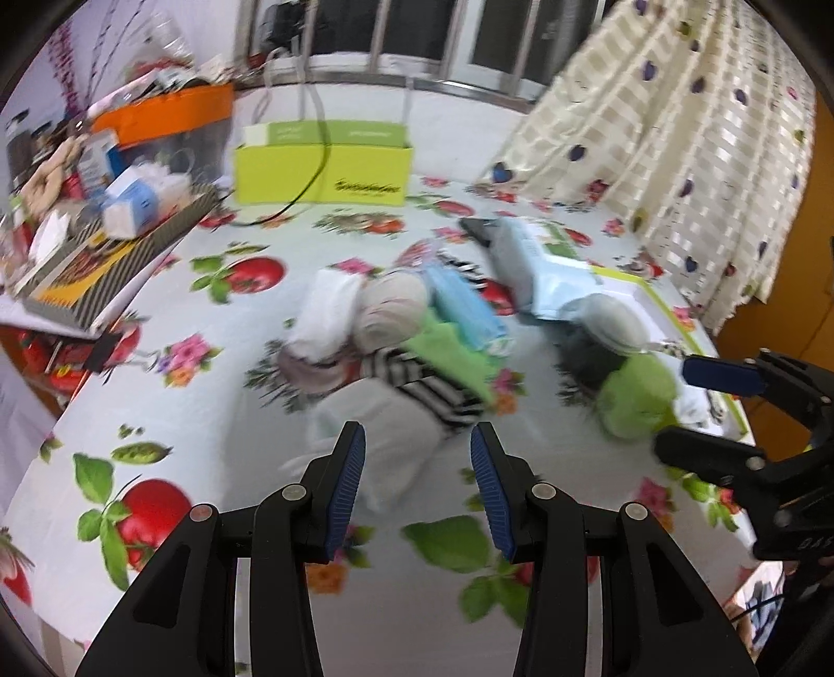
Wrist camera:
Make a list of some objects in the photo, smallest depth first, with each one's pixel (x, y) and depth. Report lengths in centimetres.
- white cloth: [402, 435]; 15.3 cm
- green cloth: [634, 402]; 19.1 cm
- green cloth: [438, 343]; 21.8 cm
- white cloth: [393, 306]; 21.8 cm
- white cloth: [324, 324]; 22.7 cm
- light blue tissue pack: [454, 300]; 25.7 cm
- light blue tissue pack: [533, 258]; 28.4 cm
- yellow green box: [357, 171]; 41.3 cm

